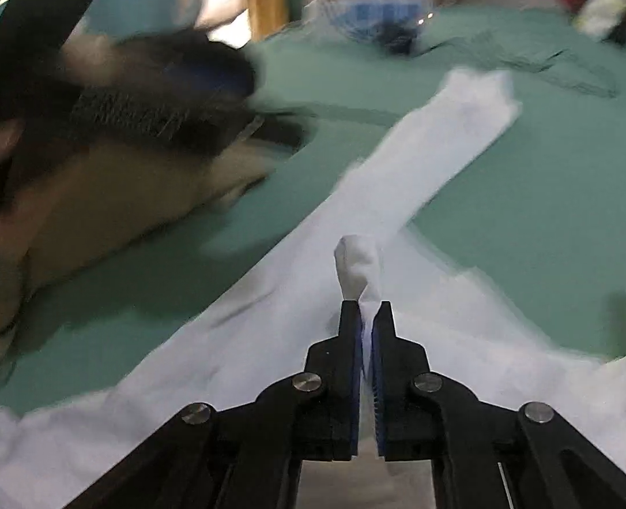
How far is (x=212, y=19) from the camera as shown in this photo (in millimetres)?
2258

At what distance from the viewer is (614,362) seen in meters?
0.139

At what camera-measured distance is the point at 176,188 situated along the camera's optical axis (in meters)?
0.212

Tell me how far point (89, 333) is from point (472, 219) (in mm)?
267

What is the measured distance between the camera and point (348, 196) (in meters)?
0.231

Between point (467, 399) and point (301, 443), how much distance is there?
0.039m

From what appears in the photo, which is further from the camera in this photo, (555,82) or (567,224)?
(555,82)

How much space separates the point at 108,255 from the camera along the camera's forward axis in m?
0.228

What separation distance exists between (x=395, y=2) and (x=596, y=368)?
509 millimetres

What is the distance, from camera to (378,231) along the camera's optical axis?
212 millimetres

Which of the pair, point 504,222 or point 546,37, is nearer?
point 504,222

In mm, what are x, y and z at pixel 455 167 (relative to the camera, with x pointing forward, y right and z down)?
(252, 109, -66)

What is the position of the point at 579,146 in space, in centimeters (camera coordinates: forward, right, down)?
(27.6, 27.1, -10.8)

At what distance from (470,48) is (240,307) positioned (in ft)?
1.719

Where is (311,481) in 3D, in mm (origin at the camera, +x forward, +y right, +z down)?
(132, -4, 98)

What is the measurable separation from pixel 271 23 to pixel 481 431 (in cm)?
150.1

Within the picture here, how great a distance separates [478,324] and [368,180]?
0.403 ft

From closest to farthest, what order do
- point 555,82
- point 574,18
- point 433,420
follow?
point 433,420
point 555,82
point 574,18

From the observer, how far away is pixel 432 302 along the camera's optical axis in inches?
7.23

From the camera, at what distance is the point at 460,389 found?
0.075m

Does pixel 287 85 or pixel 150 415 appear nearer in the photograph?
pixel 150 415

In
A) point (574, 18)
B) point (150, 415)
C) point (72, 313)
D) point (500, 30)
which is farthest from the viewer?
point (574, 18)

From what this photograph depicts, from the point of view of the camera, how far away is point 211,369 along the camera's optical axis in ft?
0.548
